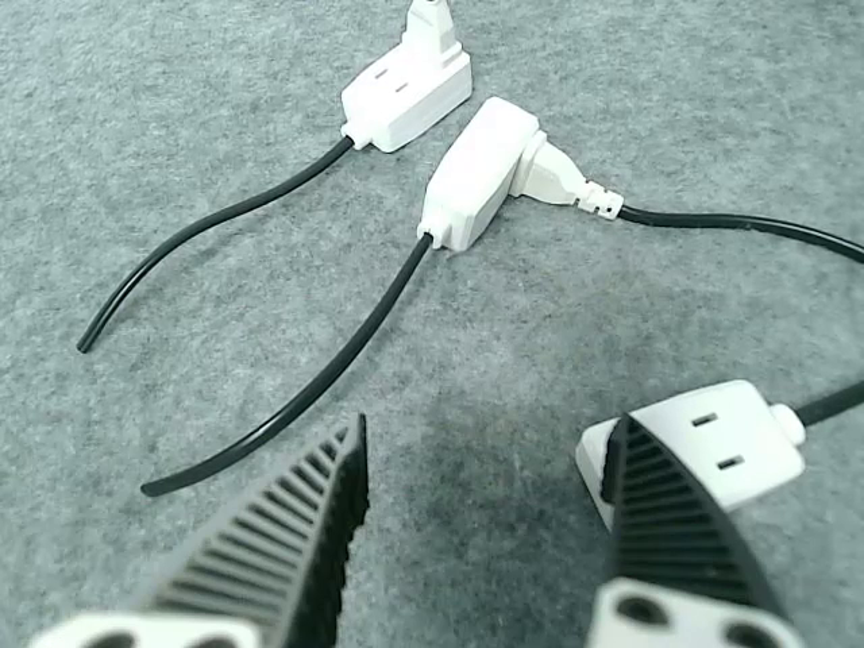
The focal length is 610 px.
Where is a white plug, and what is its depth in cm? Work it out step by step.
Position in the image: (419, 81)
Edge pixels: (364, 148), (454, 31)
Apparent size = sqrt((454 - 364)^2 + (148 - 31)^2) = 148 px
True size: about 5.6 cm
Depth = focal length * true size / apparent size = 610 * 5.6 / 148 = 23.1 cm
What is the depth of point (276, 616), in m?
0.08
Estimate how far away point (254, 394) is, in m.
0.20
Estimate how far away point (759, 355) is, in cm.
18.5
